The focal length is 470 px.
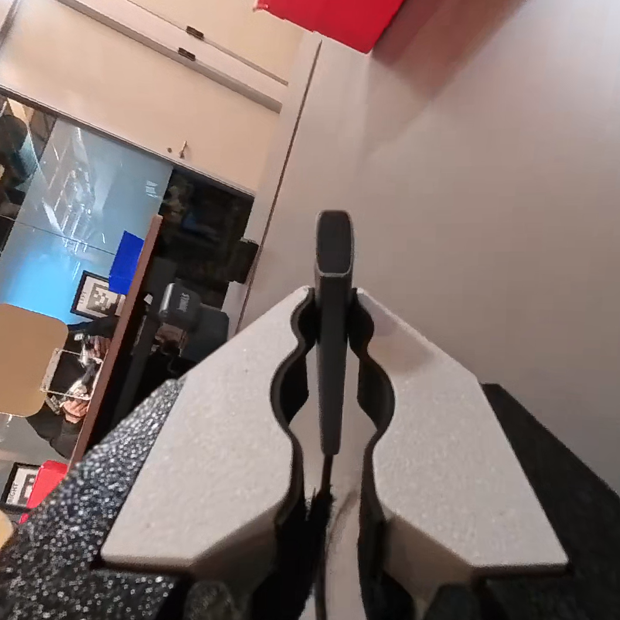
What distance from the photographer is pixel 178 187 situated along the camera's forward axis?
4254 mm

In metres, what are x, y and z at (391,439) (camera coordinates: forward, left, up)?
(0.080, -0.014, -0.023)

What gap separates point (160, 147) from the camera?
4.215 m

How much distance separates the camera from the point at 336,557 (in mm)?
206

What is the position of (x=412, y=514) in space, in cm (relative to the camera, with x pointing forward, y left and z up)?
(6.7, -1.5, -3.1)

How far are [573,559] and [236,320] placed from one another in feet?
1.815

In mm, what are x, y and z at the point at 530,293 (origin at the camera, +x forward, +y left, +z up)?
(154, -73, 4)

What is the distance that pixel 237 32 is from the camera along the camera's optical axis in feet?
15.340

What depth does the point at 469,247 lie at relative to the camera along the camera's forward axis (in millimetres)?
195

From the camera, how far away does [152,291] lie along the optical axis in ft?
5.875

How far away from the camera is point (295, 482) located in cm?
7.3

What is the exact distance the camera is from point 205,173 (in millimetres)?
4203

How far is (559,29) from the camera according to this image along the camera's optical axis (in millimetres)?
188
